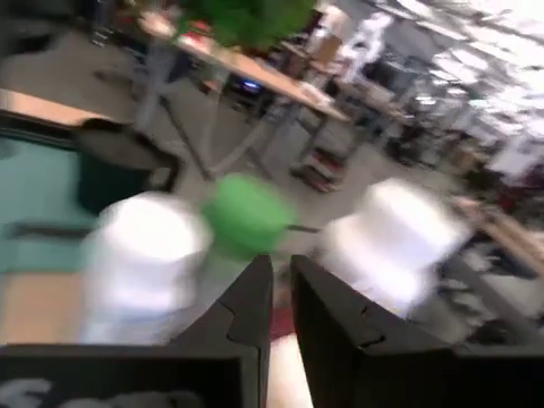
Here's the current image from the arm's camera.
Prompt: I'm trying to tell which is farther from the camera, the spot at pixel (401, 241) or the spot at pixel (322, 53). Use a full sentence.
Response: Comparing how far the spot at pixel (401, 241) and the spot at pixel (322, 53) are from the camera, the farther is the spot at pixel (322, 53).

Prompt: Tell me the distance from the viewpoint to the spot at pixel (450, 119). Use a full sentence.
Response: Along the camera's viewing axis, the spot at pixel (450, 119) is 4.06 metres out.

Prompt: quick q: the spot at pixel (517, 154) under 6 metres from the cam?
Response: Yes.

Prompt: How far off is the spot at pixel (315, 176) from the spot at pixel (401, 241)? Use a full sentence.
Response: Taking depth into account, the spot at pixel (401, 241) and the spot at pixel (315, 176) are 3.35 metres apart.

Prompt: Distance of the spot at pixel (519, 119) from the lens? Use a full sentence.
Response: The camera is separated from the spot at pixel (519, 119) by 3.72 metres.

Prompt: Can you tell how far the spot at pixel (315, 176) is from the camera? Use a full sentence.
Response: The spot at pixel (315, 176) has a depth from the camera of 3.51 metres.

Prompt: The spot at pixel (152, 115) — depth? Use a full sentence.
Response: Seen from the camera, the spot at pixel (152, 115) lies at a depth of 2.90 metres.

Prompt: Estimate how far the spot at pixel (519, 119) lies from the spot at pixel (517, 154) in the physical scene. Use a full sentence.
Response: The Euclidean distance from the spot at pixel (517, 154) to the spot at pixel (519, 119) measures 0.35 metres.

